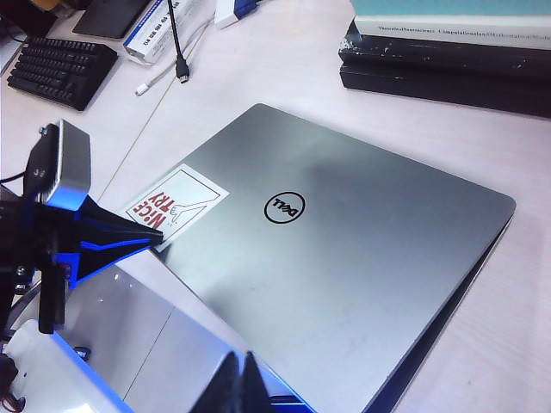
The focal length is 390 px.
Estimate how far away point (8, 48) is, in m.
1.05
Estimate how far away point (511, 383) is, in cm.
28.8
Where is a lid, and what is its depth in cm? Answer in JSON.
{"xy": [344, 259], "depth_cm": 32.9}
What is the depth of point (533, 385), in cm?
28.2
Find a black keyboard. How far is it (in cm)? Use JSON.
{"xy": [60, 70], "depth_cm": 80.0}
